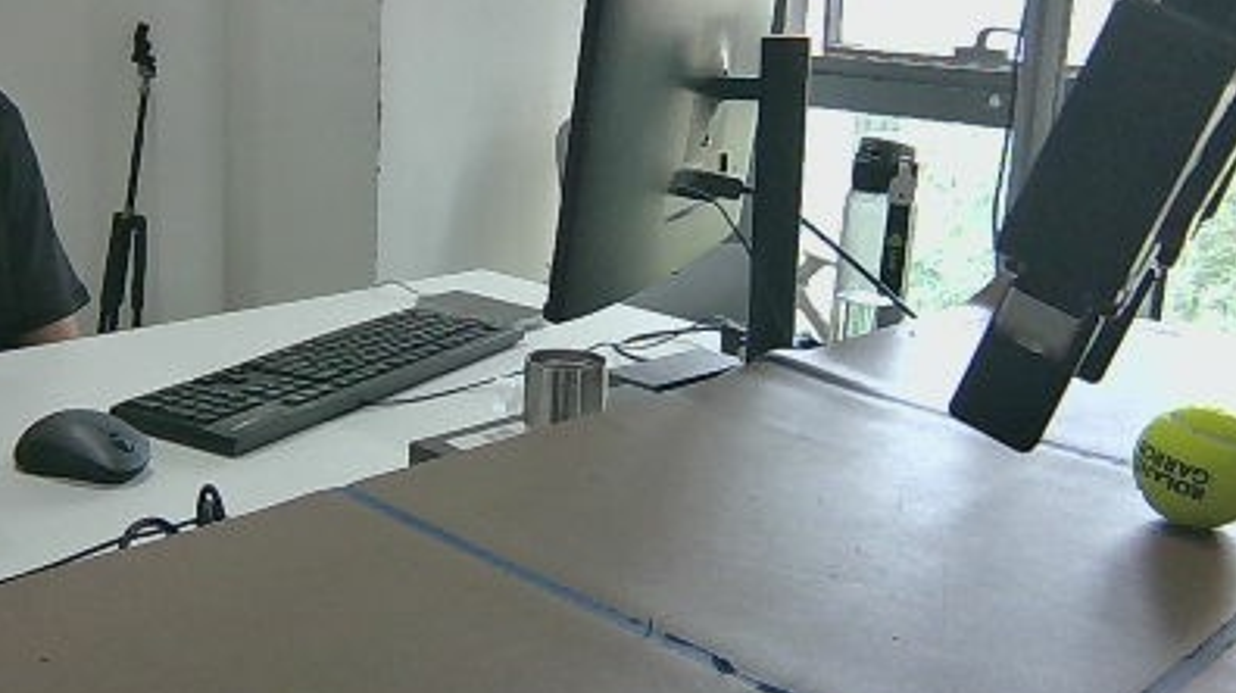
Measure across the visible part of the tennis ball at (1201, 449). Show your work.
Real size: about 6.4 cm
Edge pixels: (1201, 407), (1201, 525)
Apparent size = 525 - 407 = 118 px
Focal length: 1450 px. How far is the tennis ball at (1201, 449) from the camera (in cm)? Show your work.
Distance = focal length * real size / apparent size = 1450 * 6.4 / 118 = 78.6 cm
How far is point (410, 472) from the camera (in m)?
0.836
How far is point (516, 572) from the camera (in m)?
0.703
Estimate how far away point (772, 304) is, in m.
1.249
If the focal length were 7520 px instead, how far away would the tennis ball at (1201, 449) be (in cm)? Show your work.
Distance = focal length * real size / apparent size = 7520 * 6.4 / 118 = 407.9 cm
